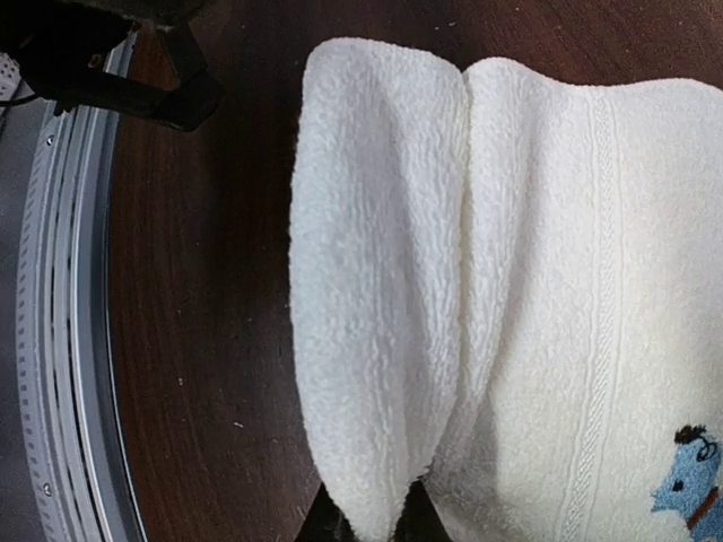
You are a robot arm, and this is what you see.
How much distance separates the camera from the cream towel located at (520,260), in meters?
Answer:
0.081
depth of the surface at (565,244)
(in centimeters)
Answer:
8.1
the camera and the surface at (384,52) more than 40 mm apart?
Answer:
yep
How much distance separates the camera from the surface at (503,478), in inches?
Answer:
3.1
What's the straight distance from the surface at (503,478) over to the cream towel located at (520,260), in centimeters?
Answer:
5.2
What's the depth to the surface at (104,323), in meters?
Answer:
0.189
